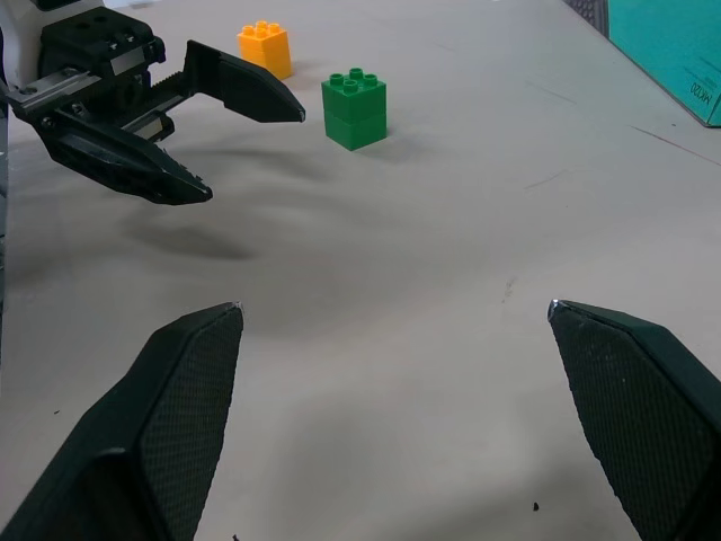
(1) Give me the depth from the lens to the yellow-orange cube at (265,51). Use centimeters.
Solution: 35 cm
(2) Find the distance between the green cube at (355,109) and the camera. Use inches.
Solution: 11 in
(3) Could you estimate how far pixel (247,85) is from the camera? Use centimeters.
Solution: 23 cm
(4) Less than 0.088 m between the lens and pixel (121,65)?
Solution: No
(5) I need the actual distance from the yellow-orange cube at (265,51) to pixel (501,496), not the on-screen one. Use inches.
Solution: 14 in
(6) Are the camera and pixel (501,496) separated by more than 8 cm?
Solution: Yes
